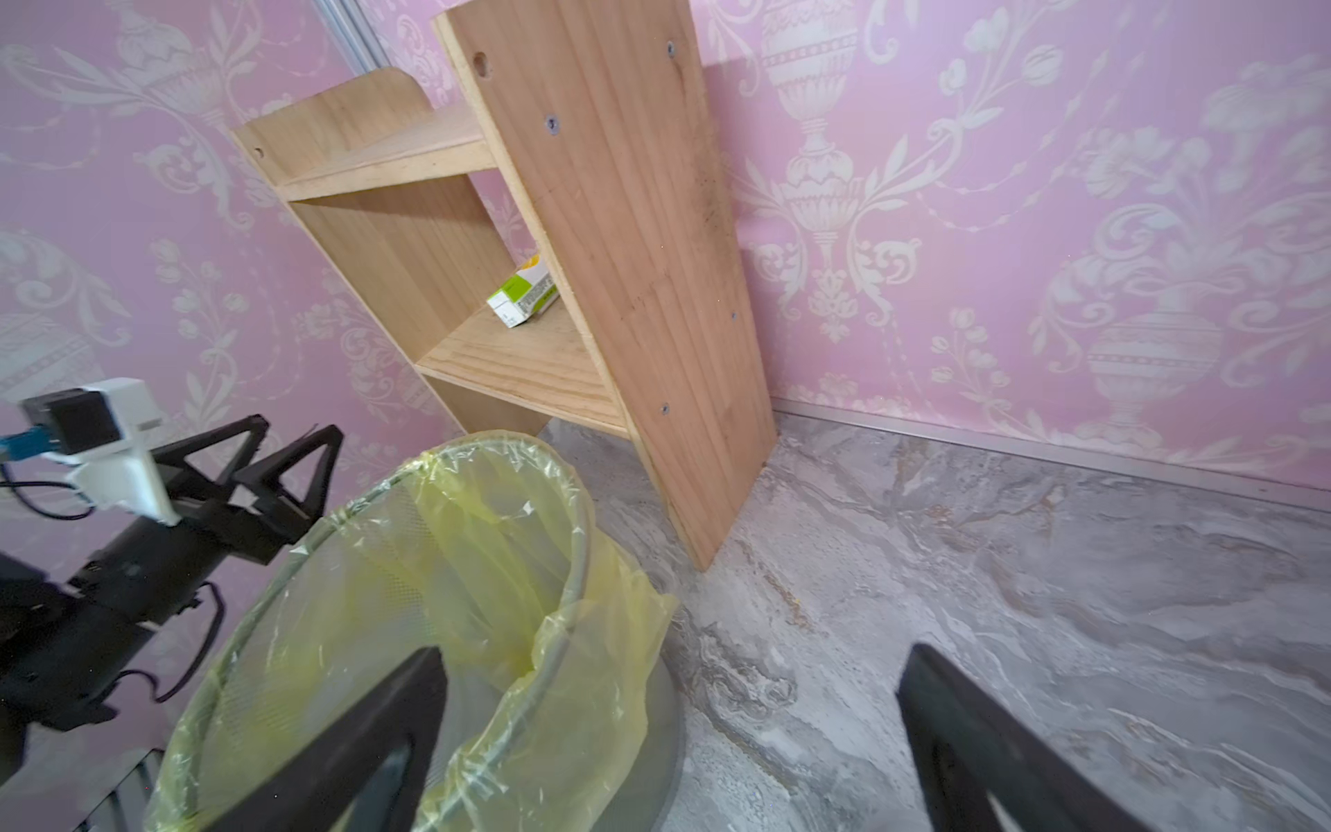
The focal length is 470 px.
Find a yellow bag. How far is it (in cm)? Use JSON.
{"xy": [468, 559], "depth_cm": 37.8}
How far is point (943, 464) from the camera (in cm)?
52.2
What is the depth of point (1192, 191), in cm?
33.1
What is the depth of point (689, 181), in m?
0.374
